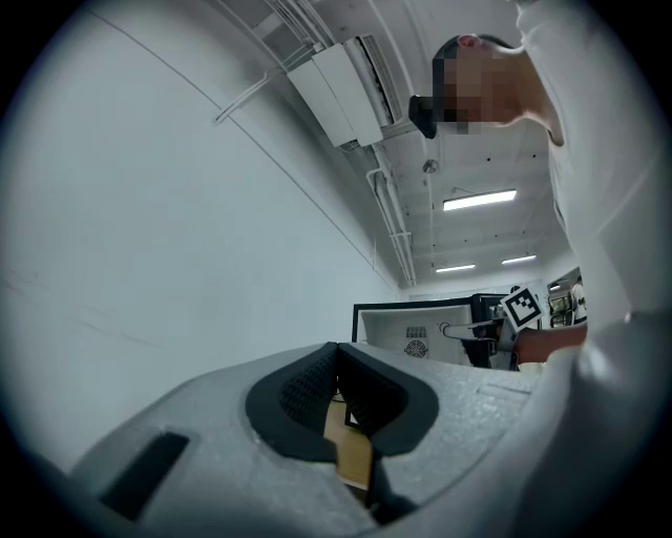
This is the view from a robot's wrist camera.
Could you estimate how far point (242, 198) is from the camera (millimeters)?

733 millimeters

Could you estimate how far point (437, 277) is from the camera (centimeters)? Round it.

503 centimeters

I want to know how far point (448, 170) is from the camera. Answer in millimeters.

2177 millimeters

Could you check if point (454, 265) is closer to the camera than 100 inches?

Nope

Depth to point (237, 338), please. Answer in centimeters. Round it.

64 centimeters

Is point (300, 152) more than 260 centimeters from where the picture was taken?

Nope

